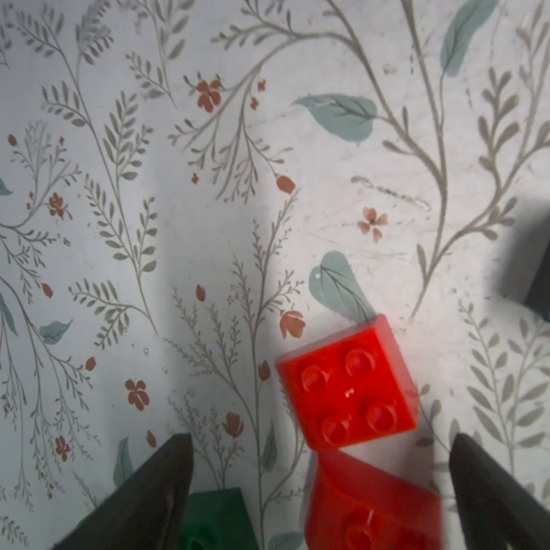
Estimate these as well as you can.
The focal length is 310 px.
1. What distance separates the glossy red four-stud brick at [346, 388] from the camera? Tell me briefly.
About 10.0cm from the camera.
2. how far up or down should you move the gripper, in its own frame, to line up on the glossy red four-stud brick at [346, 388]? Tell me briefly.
Looks like 1.2cm up.
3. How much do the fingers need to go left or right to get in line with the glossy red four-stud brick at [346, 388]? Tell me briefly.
It comes to 0.9cm to the right.
